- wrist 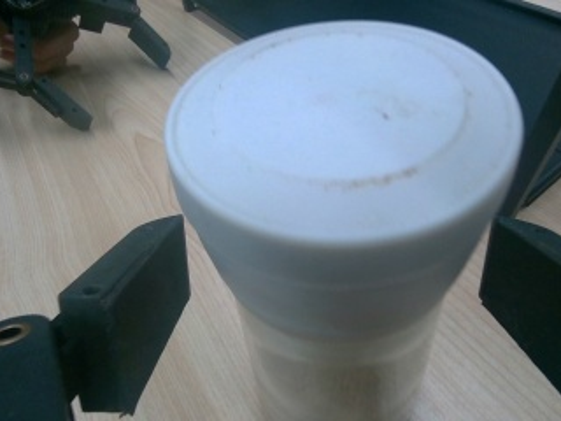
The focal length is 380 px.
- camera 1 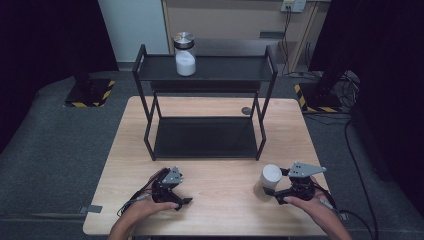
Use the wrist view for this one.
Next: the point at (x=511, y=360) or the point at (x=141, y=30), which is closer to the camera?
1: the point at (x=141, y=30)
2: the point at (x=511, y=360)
2
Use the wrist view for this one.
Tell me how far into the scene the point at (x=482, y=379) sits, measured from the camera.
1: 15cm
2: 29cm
1
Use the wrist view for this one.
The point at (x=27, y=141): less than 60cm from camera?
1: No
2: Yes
2
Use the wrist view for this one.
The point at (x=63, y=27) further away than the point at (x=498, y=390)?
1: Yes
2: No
1
